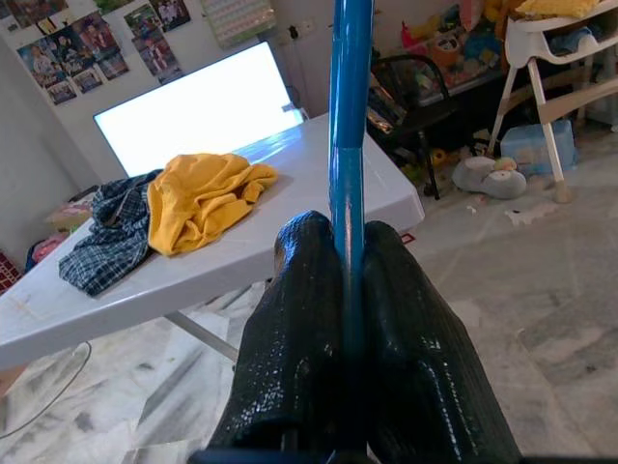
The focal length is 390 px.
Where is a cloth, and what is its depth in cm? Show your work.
Position in the image: (203, 192)
Edge pixels: (149, 205), (254, 202)
Size in pixels = √((254 - 149)² + (205 - 202)²) = 105 px
True size ≈ 16.5 cm
Distance from the camera = focal length · true size / size in pixels = 390 · 16.5 / 105 = 61.3 cm
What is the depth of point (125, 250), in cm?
63.5
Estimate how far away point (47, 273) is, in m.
0.750
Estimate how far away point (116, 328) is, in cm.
54.7
